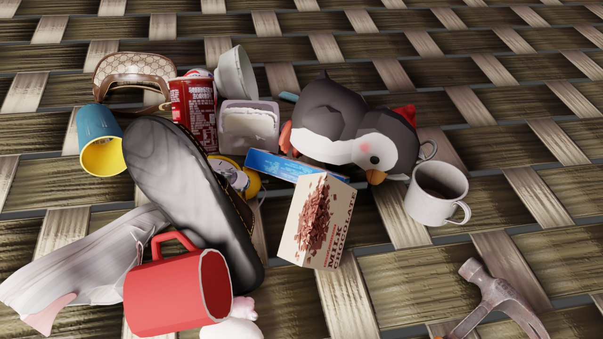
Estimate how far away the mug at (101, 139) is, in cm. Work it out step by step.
Opposite edges: (96, 103), (104, 177)
Real size across the view ≈ 12.3 cm
Apparent size = sqrt((104 - 96)^2 + (177 - 103)^2) = 74 px
Focal length ≈ 430 px
Depth = focal length * real size / apparent size = 430 * 12.3 / 74 = 71.5 cm
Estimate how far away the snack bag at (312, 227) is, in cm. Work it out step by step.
Opposite edges: (328, 173), (304, 267)
Real size across the view ≈ 11.7 cm
Apparent size = sqrt((328 - 304)^2 + (267 - 173)^2) = 97 px
Depth = focal length * real size / apparent size = 430 * 11.7 / 97 = 51.9 cm
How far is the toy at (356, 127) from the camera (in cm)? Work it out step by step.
Opposite edges: (294, 107), (422, 158)
Real size across the view ≈ 20.1 cm
Apparent size = sqrt((422 - 294)^2 + (158 - 107)^2) = 138 px
Depth = focal length * real size / apparent size = 430 * 20.1 / 138 = 62.6 cm
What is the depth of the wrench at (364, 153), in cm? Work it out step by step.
Opposite edges: (280, 149), (437, 148)
Real size across the view ≈ 26.1 cm
Apparent size = sqrt((437 - 280)^2 + (149 - 148)^2) = 157 px
Depth = focal length * real size / apparent size = 430 * 26.1 / 157 = 71.5 cm
